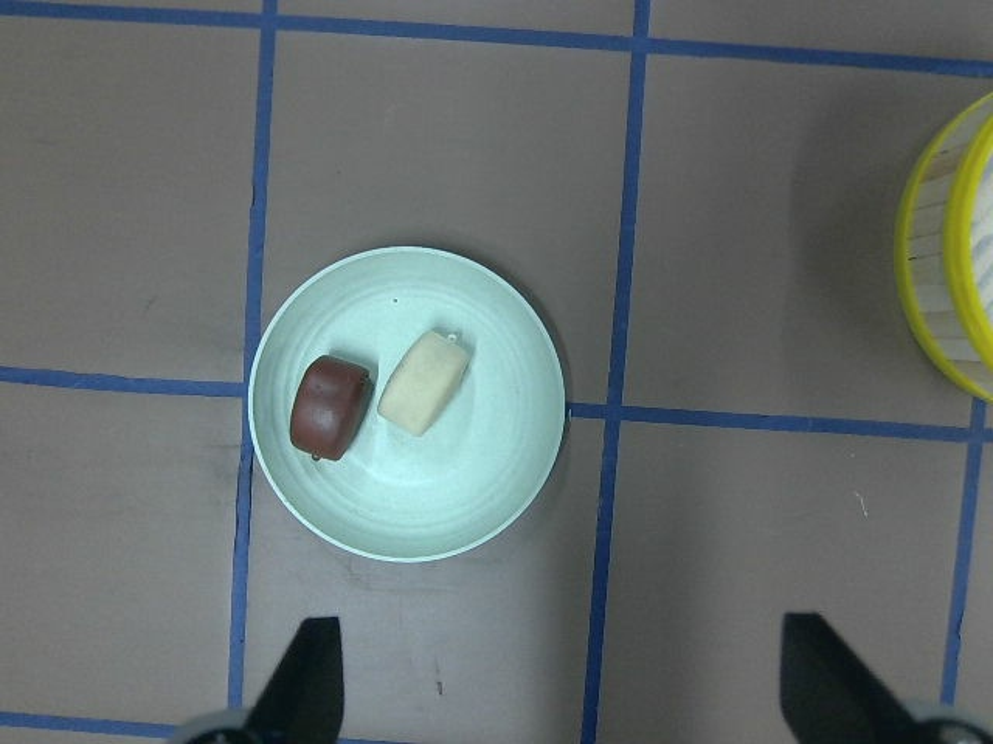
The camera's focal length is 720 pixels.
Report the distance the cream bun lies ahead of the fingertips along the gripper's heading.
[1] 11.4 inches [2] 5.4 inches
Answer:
[1]
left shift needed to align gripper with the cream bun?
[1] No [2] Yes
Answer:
[2]
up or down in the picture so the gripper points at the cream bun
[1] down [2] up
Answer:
[2]
